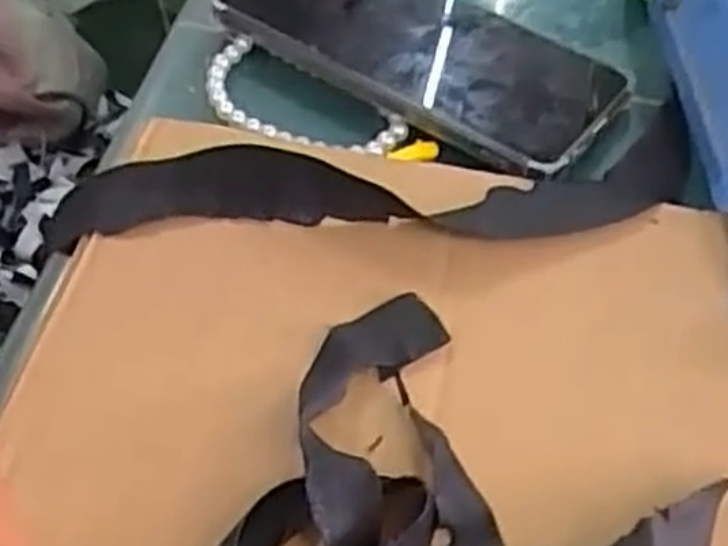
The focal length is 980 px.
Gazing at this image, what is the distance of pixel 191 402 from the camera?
0.307m

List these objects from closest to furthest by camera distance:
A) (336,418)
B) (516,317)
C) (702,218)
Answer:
1. (336,418)
2. (516,317)
3. (702,218)

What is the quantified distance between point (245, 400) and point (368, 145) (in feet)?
0.401

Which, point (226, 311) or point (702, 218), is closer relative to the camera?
point (226, 311)

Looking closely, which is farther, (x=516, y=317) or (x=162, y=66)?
(x=162, y=66)

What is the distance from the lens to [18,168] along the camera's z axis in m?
1.265

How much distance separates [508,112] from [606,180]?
0.146 ft

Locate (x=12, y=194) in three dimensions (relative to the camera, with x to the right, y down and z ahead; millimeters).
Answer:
(-454, -102, 1226)

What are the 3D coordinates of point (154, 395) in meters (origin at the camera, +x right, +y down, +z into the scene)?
(-0.068, 0.039, 0.307)

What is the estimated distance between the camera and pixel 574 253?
343 millimetres

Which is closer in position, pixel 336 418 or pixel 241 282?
pixel 336 418

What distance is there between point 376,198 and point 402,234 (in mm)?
17

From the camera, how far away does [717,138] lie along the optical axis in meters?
0.355

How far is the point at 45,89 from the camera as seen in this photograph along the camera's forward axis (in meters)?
1.293

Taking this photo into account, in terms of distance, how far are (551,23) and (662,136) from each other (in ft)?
0.254

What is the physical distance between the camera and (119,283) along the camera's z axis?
331mm

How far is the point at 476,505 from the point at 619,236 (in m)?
0.120

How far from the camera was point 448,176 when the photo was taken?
360 millimetres

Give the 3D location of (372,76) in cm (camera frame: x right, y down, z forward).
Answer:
(0.2, -7.7, 39.1)

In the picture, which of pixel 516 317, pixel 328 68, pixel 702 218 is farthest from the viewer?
pixel 328 68

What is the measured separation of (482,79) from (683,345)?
136mm

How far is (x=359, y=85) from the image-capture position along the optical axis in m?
0.393

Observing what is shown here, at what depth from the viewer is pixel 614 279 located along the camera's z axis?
33.5cm
